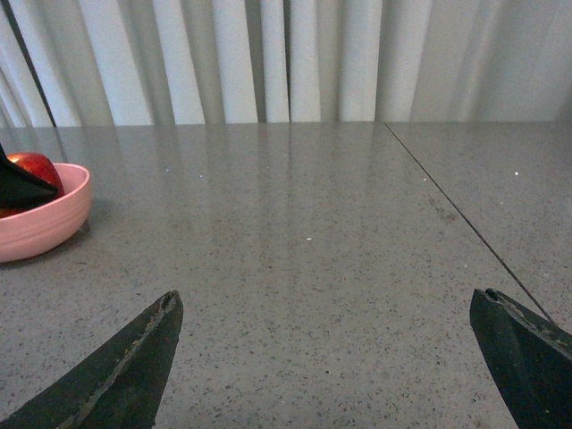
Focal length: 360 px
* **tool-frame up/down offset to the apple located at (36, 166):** 0.055 m down
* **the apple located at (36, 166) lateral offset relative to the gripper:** 0.247 m left
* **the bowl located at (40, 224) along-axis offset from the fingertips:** 0.176 m
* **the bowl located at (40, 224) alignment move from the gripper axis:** 0.214 m left, then 0.082 m down
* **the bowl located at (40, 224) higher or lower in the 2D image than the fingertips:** higher
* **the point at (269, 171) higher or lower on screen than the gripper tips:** higher
